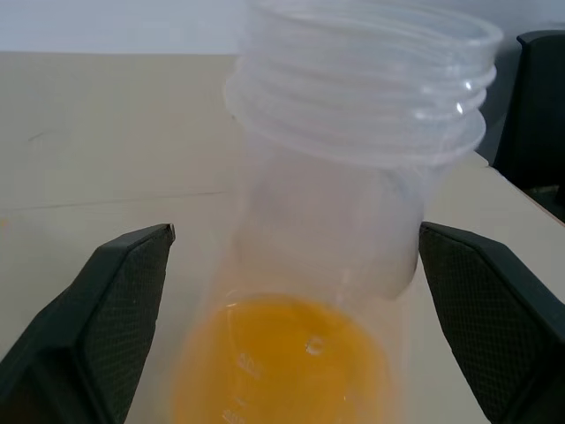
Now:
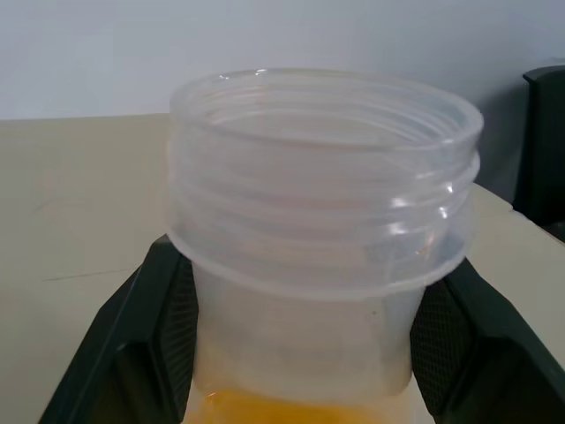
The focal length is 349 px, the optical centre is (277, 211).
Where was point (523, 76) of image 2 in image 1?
[517, 38]
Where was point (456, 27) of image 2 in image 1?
out of view
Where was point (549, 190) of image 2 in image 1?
[529, 157]
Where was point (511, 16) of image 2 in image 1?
out of view
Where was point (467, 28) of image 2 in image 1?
out of view
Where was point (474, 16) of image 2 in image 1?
out of view
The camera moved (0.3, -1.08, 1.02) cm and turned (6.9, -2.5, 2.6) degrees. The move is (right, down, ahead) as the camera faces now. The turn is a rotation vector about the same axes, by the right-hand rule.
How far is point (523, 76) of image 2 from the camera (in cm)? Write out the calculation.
Same point in image 1: (517, 38)
Lens distortion: small
Without the rotation = (517, 38) rotated by (-6.9, 2.5, -2.6) degrees = (520, 73)
Shift in x = 520 - 523 = -3 px, too small to triangulate
Estimated depth ~ 80.5 cm
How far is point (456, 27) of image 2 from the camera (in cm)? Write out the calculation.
Same point in image 1: out of view, so can't triangulate
Estimated depth ~ 75.8 cm
